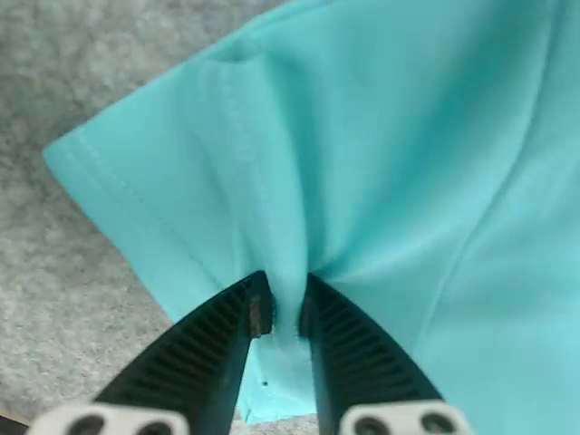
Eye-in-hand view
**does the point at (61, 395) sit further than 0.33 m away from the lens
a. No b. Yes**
a

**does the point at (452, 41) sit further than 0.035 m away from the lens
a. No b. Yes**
b

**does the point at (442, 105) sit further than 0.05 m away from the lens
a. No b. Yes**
b

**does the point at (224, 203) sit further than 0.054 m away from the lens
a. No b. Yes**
b

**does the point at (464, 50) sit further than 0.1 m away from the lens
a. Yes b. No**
b

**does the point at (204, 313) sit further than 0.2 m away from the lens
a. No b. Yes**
a

